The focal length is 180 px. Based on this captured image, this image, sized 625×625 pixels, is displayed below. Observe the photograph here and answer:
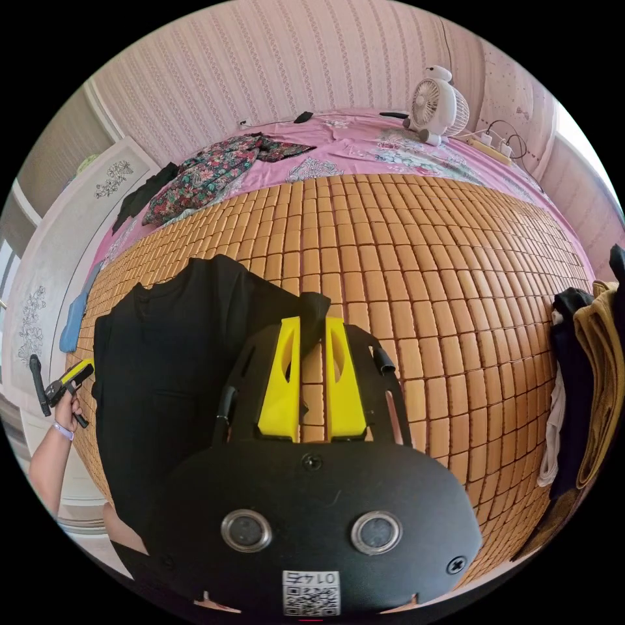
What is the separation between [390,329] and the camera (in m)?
0.174

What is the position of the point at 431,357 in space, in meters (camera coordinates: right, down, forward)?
(0.118, 0.038, 0.156)

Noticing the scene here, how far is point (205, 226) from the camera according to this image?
0.310 meters

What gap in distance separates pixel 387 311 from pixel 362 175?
290 mm

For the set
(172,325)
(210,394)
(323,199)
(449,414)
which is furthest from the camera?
(323,199)

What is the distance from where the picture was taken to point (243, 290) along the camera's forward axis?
0.212m

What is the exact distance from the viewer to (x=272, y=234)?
0.253m

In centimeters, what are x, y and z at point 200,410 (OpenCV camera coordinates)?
(-13.2, 10.8, 17.4)

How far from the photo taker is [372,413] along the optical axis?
0.201 ft

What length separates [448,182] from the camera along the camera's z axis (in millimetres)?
249

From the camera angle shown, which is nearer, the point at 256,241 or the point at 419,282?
the point at 419,282

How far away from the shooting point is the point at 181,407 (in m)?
0.178

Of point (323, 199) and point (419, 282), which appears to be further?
point (323, 199)

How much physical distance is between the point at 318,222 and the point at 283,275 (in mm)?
102

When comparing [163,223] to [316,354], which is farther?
[163,223]

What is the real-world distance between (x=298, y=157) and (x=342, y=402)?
53.5 cm

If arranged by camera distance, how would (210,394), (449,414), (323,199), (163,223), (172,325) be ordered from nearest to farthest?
1. (449,414)
2. (210,394)
3. (172,325)
4. (323,199)
5. (163,223)

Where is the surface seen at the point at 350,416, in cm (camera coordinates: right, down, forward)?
(1.4, 3.7, 6.1)

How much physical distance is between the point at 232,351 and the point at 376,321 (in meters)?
0.159

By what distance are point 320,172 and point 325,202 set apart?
5.35 inches

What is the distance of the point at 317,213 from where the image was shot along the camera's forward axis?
257mm

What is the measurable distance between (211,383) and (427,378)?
23.0 cm

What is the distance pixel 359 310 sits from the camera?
0.186 m
